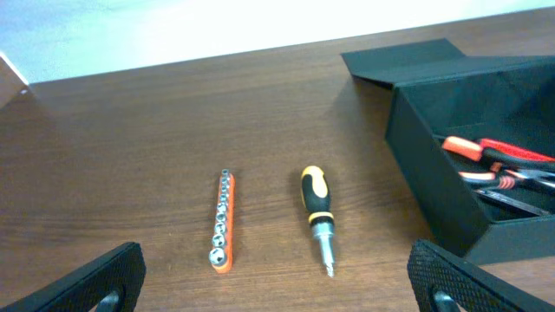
To reach the yellow-and-black screwdriver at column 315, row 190, the hand has to go right.
